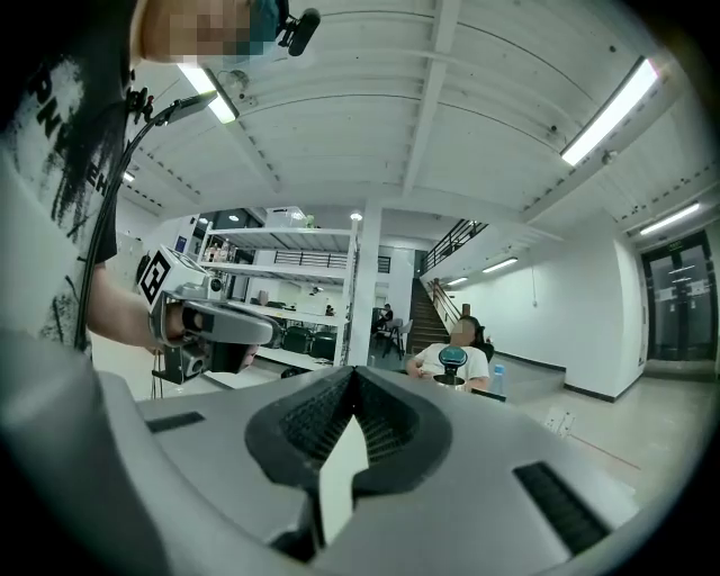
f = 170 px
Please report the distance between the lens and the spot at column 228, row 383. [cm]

Roughly 142 cm.

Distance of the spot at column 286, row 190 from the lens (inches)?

92 in, roughly.

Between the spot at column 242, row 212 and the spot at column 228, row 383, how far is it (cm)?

About 724 cm apart.

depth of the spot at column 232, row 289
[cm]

Maybe 630 cm.

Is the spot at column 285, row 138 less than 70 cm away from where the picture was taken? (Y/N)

N

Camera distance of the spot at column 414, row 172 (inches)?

Its depth is about 66 in.

